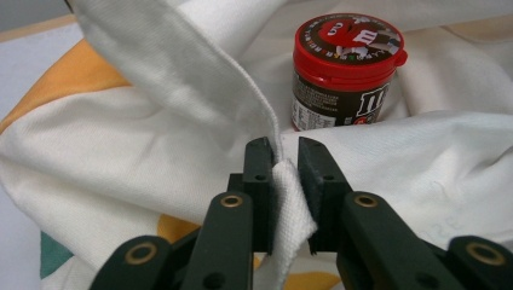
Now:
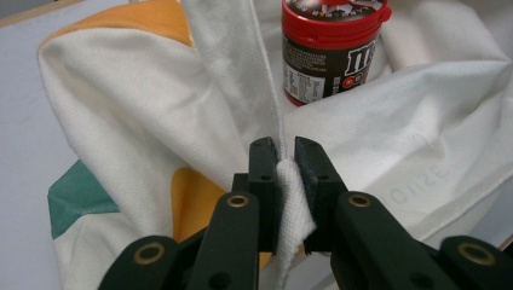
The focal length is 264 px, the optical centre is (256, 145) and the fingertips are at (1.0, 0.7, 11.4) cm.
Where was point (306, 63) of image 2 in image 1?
[317, 102]
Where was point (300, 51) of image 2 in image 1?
[312, 90]
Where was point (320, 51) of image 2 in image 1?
[332, 92]
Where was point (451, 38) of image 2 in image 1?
[476, 87]
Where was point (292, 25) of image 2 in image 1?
[304, 64]
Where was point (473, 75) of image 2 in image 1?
[497, 128]
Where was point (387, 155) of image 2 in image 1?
[401, 199]
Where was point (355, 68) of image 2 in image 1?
[367, 109]
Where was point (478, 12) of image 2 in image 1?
[501, 65]
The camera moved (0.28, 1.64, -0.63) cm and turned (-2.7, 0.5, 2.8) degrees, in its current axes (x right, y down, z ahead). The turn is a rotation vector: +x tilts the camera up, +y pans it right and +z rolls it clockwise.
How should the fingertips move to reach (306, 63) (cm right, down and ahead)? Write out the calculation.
Same point in image 1: (317, 102)
Lens distortion: small
Without the rotation = (317, 102) rotated by (2.7, -0.5, -2.8) degrees = (313, 86)
Parallax in y = 86 - 63 = 23 px
Pixels from centre = 86 - 145 = -59 px
Depth = (focal length * move down - pixels from centre * move ahead) / parallax = (264 * 1.64 - (-59) * (-0.63)) / 23 = (432.96 - 37.17) / 23 = 395.79 / 23 = 17.2 cm
Right of the camera = (x - centre x) * depth / focal length = (306 - 256) * 17.2 / 264 = 3.3 cm
Down from the camera = (y - centre y) * depth / focal length = (63 - 145) * 17.2 / 264 = -5.3 cm
From the fingertips = (right, down, depth) - fingertips = (3.3, -5.3, 17.2) - (1.0, 0.7, 11.4) = (2.3, -6.0, 5.8) cm
If I closed now, would that point be between the fingertips? no
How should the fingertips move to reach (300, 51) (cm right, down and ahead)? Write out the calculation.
Same point in image 1: (312, 90)
Lens distortion: small
Without the rotation = (312, 90) rotated by (2.7, -0.5, -2.8) degrees = (307, 74)
Parallax in y = 74 - 51 = 23 px
Pixels from centre = 74 - 145 = -71 px
Depth = (focal length * move down - pixels from centre * move ahead) / parallax = (264 * 1.64 - (-71) * (-0.63)) / 23 = (432.96 - 44.73) / 23 = 388.23 / 23 = 16.9 cm
Right of the camera = (x - centre x) * depth / focal length = (300 - 256) * 16.9 / 264 = 2.8 cm
Down from the camera = (y - centre y) * depth / focal length = (51 - 145) * 16.9 / 264 = -6.0 cm
From the fingertips = (right, down, depth) - fingertips = (2.8, -6.0, 16.9) - (1.0, 0.7, 11.4) = (1.8, -6.7, 5.5) cm
If I closed now, would that point be between the fingertips? no
